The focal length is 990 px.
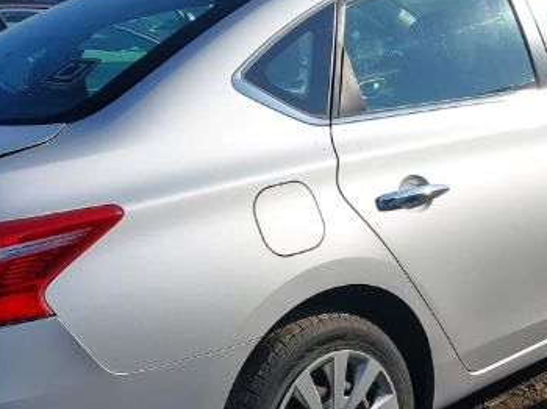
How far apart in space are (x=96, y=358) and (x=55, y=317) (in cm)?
13

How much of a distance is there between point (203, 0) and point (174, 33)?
25 centimetres

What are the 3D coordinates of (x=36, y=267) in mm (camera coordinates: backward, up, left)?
(-2181, -140, 522)

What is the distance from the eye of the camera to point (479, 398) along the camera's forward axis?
3.87 m

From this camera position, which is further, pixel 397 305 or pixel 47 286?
pixel 397 305

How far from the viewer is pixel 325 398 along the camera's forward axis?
2.75 metres

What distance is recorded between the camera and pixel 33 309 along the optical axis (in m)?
2.16

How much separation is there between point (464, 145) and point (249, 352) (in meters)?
1.01

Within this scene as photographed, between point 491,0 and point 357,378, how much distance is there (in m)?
1.43

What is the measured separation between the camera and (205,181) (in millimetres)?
2450

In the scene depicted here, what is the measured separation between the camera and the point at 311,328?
2.62 m

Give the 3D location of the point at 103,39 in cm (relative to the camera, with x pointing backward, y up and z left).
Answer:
(-305, 50, 52)

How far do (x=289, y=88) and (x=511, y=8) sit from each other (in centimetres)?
107

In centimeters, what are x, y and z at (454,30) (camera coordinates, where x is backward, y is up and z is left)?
(-327, 57, -60)

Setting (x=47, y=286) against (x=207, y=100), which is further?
(x=207, y=100)

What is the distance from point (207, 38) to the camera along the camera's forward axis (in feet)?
8.98

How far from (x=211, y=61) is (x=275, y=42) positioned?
8.8 inches

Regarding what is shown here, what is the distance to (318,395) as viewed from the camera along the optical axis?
270 cm

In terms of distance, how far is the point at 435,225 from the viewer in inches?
114

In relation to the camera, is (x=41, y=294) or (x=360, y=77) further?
(x=360, y=77)

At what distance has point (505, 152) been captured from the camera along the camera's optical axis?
3.13 meters
